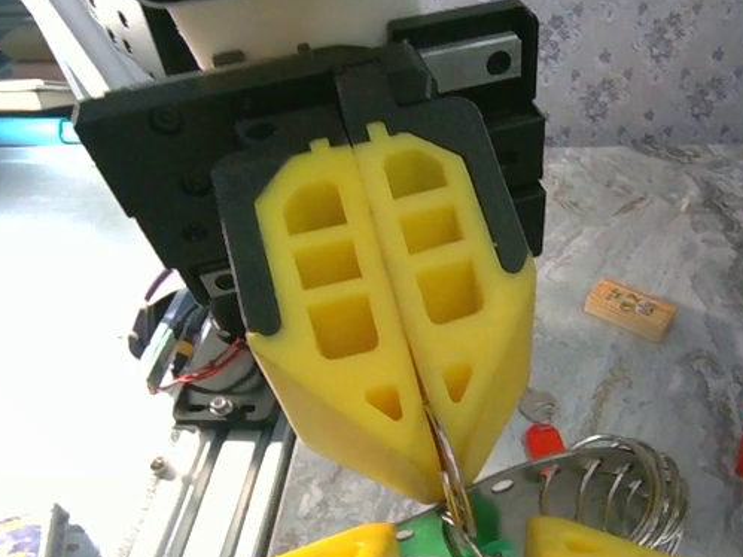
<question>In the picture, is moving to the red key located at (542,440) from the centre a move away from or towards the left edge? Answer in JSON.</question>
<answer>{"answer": "away from"}</answer>
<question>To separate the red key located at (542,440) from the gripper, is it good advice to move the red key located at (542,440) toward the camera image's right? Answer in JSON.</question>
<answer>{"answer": "yes"}</answer>
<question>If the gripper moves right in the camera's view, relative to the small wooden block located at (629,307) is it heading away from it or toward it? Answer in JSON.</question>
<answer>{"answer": "toward it"}</answer>
